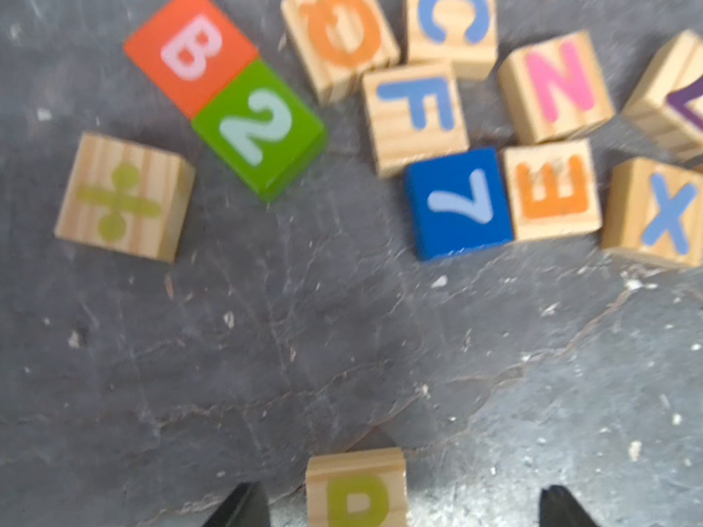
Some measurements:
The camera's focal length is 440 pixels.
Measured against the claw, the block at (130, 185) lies left.
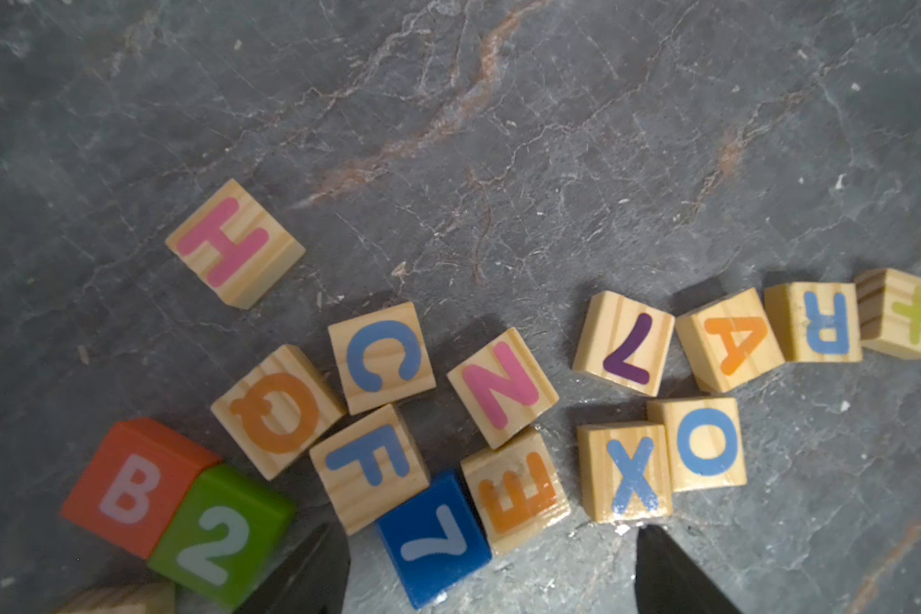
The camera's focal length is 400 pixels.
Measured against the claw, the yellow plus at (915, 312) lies right.
